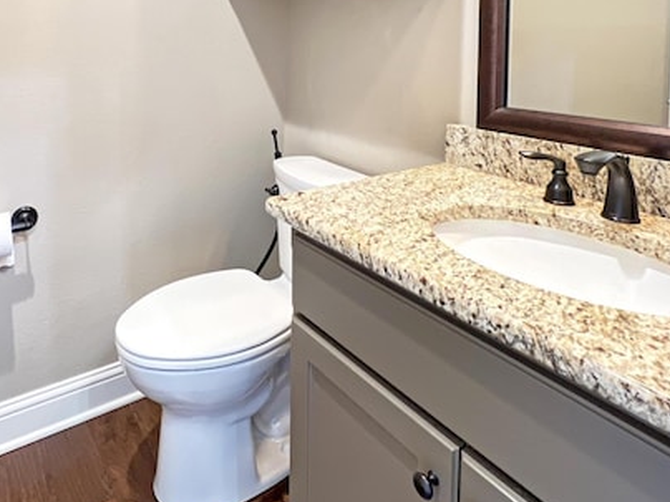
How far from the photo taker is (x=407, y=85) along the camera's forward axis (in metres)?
1.59

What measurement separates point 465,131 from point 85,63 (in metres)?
1.08

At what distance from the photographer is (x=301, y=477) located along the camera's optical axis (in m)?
1.16

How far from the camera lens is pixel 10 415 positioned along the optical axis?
5.52ft

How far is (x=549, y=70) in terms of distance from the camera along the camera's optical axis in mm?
1266

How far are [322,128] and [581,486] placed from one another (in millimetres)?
1472

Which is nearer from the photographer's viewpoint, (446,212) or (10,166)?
(446,212)

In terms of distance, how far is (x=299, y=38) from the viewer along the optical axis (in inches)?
77.4

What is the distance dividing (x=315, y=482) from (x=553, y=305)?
0.62 m

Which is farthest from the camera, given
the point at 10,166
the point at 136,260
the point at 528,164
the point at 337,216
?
the point at 136,260

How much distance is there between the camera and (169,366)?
4.29 feet

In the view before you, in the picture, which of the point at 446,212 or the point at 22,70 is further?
the point at 22,70

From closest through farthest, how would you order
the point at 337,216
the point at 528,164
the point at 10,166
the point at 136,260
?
the point at 337,216 → the point at 528,164 → the point at 10,166 → the point at 136,260

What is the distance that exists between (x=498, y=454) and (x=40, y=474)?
54.4 inches

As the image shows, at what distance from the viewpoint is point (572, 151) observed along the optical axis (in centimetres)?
121

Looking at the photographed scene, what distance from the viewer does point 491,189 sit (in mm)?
1223

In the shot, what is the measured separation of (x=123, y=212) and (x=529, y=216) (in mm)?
1235

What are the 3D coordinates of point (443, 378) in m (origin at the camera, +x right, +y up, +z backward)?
(0.14, -0.16, -0.80)

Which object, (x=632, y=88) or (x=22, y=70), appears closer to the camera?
(x=632, y=88)

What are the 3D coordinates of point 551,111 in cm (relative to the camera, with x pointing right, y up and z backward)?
(45, 30, -126)

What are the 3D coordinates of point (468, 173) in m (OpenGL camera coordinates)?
(0.31, 0.18, -1.37)

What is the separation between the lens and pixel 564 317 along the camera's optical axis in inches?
26.3

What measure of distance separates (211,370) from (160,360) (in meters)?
0.12
